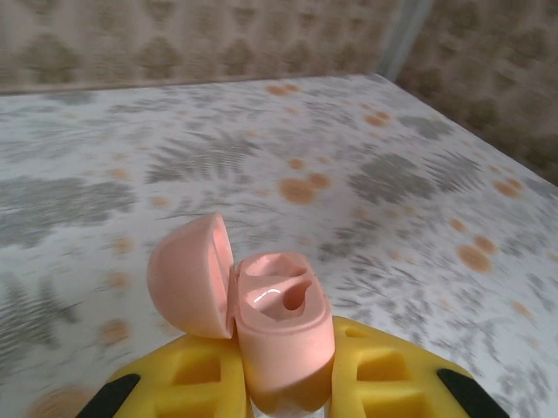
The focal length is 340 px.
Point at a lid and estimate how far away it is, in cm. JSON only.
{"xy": [190, 269], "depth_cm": 6.8}
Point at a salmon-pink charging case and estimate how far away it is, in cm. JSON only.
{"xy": [274, 298], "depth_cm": 7.9}
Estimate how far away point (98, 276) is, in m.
0.263
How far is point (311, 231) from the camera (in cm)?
35.9
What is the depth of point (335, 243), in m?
0.354
